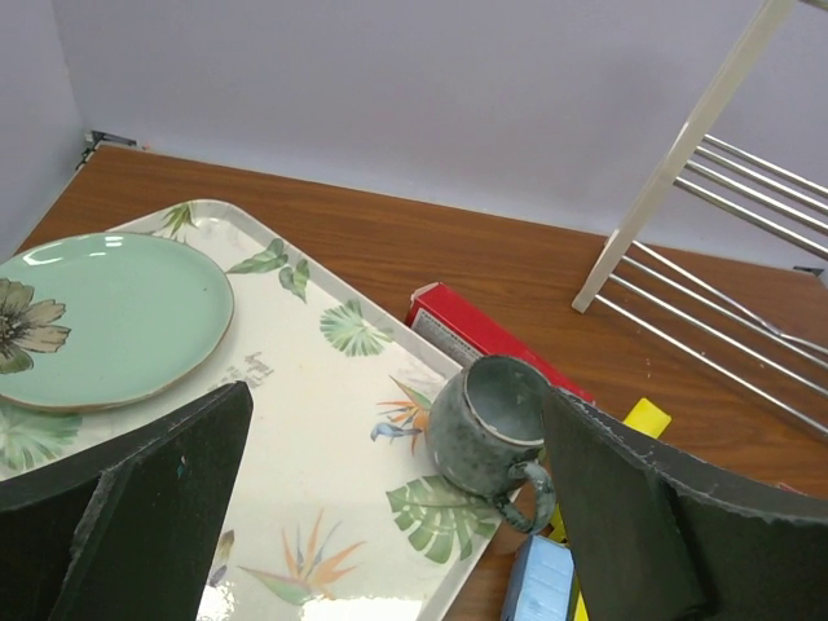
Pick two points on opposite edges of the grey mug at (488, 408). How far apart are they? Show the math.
True size ≈ 11.2 cm
Endpoints: (487, 356), (491, 503)
Size in the image = √((491 − 487)² + (503 − 356)²) = 147 px
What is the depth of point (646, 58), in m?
0.610
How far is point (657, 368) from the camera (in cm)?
57.7
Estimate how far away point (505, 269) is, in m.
0.634
